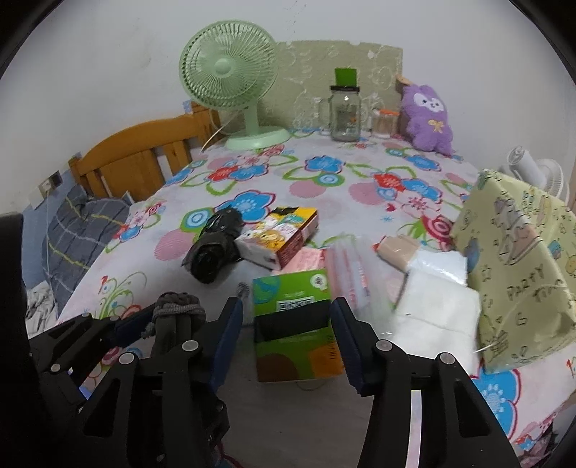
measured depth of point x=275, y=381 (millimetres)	113
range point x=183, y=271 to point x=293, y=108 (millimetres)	569
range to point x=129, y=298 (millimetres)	192
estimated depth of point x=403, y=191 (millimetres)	292
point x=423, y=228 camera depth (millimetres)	230
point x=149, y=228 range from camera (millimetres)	286
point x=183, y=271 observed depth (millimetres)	216
